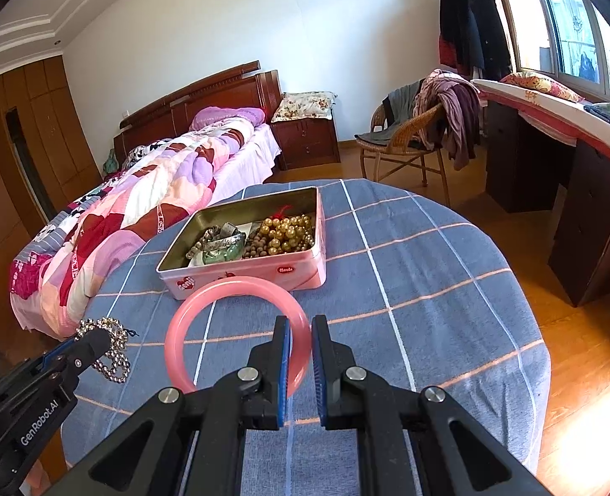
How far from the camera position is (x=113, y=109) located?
2.145 meters

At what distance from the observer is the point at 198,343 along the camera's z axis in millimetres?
235

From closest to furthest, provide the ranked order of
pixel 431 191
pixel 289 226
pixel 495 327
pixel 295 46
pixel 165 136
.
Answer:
pixel 495 327, pixel 289 226, pixel 431 191, pixel 295 46, pixel 165 136

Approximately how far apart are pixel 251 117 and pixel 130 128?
160.0 centimetres

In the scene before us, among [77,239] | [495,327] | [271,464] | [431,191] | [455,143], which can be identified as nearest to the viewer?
[271,464]

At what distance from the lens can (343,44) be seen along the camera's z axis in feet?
5.801

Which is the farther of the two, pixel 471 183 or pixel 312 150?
pixel 312 150

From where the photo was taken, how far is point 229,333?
0.784ft

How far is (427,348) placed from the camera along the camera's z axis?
17.7 centimetres

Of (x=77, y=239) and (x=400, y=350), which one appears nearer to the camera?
(x=400, y=350)

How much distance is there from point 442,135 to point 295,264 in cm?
114.7

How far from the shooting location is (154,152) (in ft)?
4.708

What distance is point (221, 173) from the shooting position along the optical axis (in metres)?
1.157

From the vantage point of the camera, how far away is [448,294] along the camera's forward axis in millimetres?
210

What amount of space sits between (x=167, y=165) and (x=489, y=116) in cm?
173.3

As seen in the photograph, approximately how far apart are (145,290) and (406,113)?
4.809ft

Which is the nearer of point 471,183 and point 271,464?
point 271,464

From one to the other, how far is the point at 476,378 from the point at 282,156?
2.208 meters

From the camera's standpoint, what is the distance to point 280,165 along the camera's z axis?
218.6 centimetres

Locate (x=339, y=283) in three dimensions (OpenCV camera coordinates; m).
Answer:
(0.036, 0.036, 0.265)

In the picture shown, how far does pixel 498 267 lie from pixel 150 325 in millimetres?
403

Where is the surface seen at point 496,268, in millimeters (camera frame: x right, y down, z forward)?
(199, 19, 213)

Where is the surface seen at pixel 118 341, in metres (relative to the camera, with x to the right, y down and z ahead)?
(-0.138, 0.069, 0.145)
